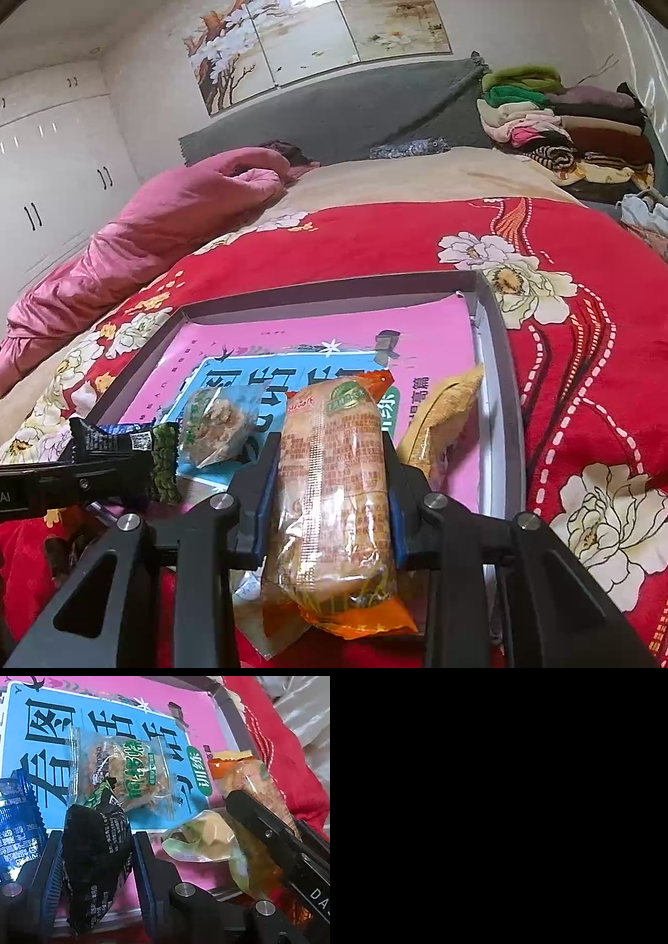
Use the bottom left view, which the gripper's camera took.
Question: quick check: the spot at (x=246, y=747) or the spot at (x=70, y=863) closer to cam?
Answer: The spot at (x=70, y=863)

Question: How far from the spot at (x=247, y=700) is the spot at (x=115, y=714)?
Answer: 11.8 inches

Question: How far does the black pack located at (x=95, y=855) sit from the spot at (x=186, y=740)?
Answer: 7.1 inches

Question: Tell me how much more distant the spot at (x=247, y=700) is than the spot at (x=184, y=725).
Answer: 6.2 inches

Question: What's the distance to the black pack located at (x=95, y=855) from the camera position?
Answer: 3.8 inches

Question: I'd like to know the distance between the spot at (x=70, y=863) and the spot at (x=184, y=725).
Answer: 7.9 inches

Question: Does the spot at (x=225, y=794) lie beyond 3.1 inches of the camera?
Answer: Yes

